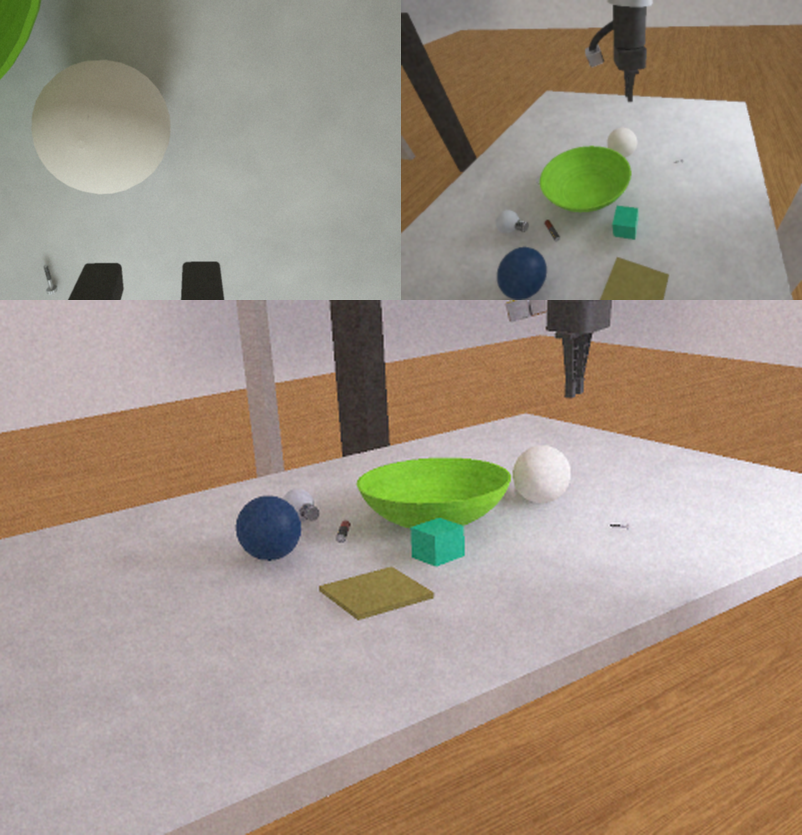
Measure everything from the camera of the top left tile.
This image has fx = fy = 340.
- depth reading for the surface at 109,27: 19 centimeters.
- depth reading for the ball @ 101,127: 14 centimeters.
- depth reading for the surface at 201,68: 20 centimeters.
